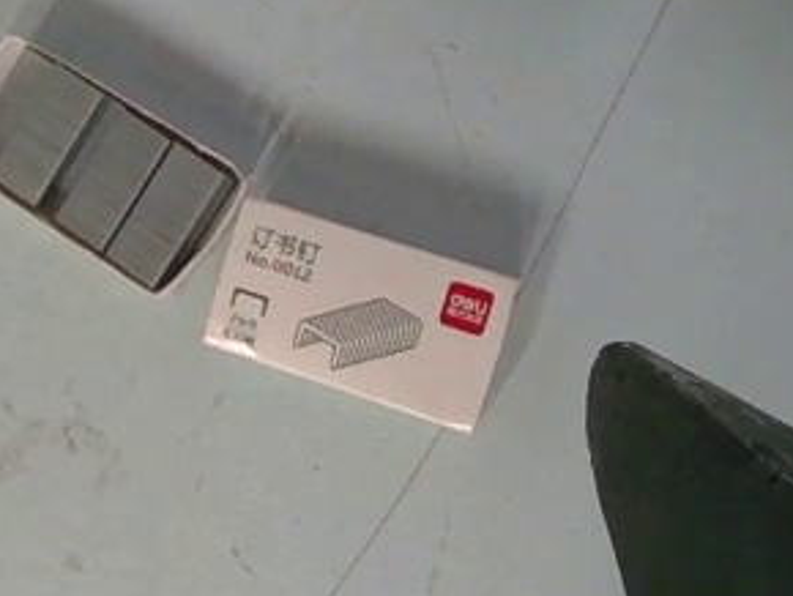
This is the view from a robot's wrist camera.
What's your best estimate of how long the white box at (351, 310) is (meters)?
0.053 meters

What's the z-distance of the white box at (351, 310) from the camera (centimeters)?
22.0 centimeters

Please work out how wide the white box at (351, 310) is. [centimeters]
2.9 centimeters

